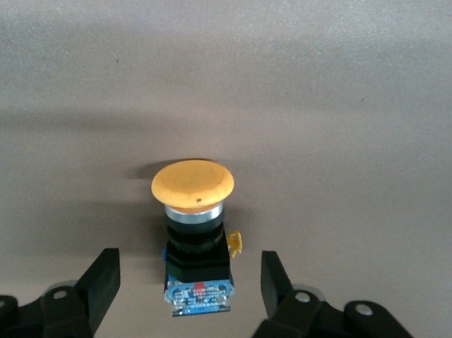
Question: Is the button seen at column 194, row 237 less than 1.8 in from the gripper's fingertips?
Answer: Yes

